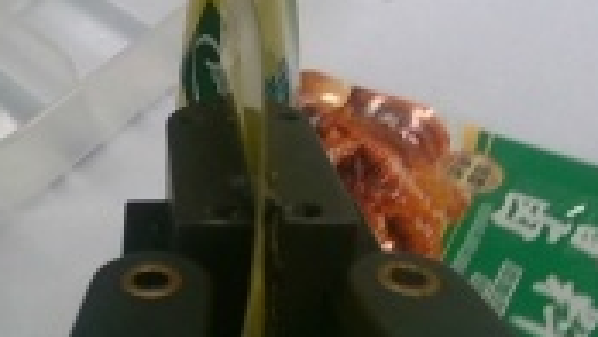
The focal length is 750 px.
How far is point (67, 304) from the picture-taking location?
0.30 meters

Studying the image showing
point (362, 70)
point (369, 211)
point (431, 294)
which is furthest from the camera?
point (362, 70)

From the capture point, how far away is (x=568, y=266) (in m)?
0.29

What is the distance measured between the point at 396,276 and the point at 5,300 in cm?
26.6

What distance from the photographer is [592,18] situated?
39.0 centimetres

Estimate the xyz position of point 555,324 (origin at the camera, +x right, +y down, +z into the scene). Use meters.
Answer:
(0.085, 0.052, 0.276)

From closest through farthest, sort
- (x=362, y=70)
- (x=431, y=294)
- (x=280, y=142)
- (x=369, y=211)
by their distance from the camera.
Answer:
(x=431, y=294)
(x=280, y=142)
(x=369, y=211)
(x=362, y=70)

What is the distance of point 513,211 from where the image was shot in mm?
306

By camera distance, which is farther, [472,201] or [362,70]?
[362,70]

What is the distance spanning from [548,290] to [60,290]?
0.19 metres

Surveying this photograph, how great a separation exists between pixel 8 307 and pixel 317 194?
0.834 feet

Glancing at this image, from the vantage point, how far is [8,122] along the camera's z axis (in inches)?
14.39

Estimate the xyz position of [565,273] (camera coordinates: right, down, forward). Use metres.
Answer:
(0.092, 0.036, 0.288)

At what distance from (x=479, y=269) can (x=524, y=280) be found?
1.5 centimetres

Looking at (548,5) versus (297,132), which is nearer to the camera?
(297,132)

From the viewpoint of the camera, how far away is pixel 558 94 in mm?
359

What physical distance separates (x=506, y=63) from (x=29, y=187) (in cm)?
23.1

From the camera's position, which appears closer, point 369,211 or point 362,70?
point 369,211

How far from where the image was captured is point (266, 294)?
81 millimetres

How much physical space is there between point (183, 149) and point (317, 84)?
0.27m

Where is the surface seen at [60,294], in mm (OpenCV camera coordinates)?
(-99, 52, 303)

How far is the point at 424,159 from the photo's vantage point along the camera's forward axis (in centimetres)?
32.4

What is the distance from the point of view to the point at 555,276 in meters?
0.29
